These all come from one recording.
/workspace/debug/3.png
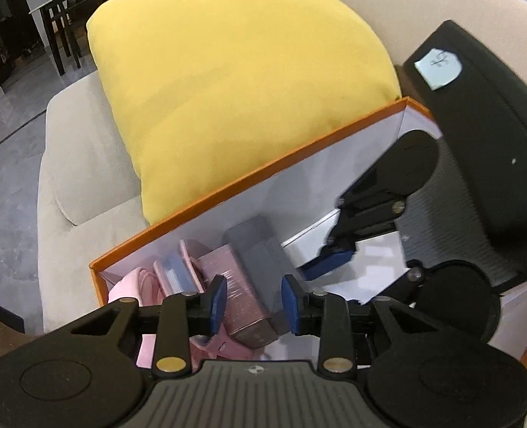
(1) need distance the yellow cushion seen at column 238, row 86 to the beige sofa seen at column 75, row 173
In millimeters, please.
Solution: 280 mm.
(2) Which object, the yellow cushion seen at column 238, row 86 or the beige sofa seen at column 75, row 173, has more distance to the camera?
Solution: The beige sofa.
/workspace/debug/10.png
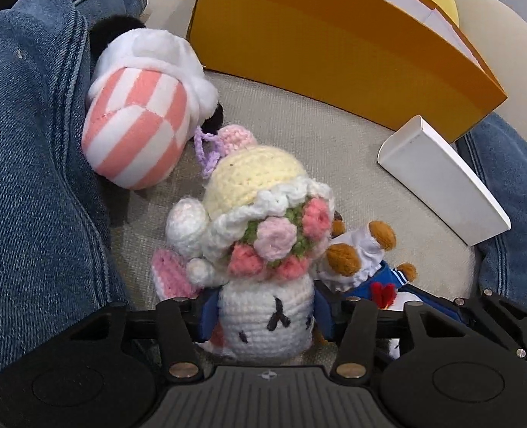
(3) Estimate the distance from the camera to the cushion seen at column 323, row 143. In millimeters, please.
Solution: 221 mm.
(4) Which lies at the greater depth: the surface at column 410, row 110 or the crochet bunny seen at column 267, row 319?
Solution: The surface at column 410, row 110.
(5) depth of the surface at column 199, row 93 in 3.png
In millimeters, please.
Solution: 267 mm.
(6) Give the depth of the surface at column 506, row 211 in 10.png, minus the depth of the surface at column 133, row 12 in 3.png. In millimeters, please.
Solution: -57 mm.
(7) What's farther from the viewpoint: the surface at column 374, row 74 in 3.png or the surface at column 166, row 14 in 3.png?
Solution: The surface at column 374, row 74 in 3.png.
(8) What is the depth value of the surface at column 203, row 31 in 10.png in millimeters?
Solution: 177 mm.
